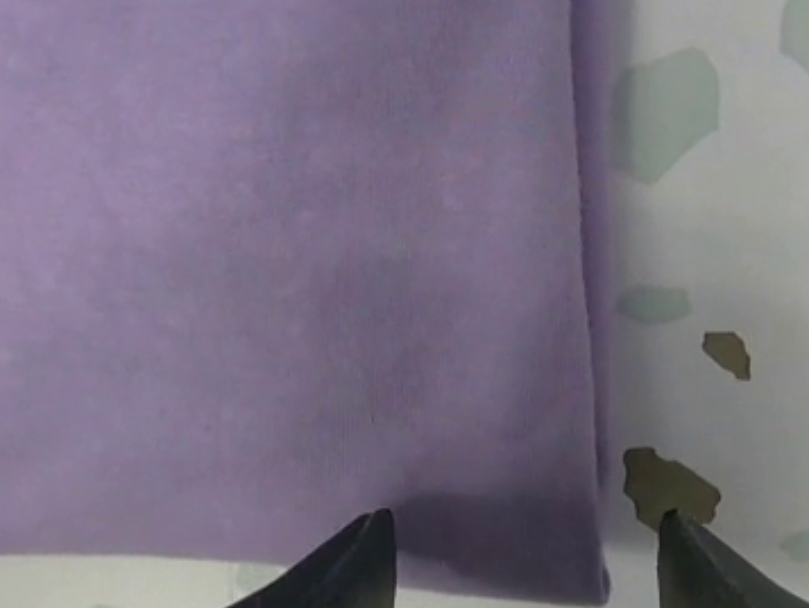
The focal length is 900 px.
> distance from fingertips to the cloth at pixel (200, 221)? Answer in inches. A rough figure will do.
~3 inches
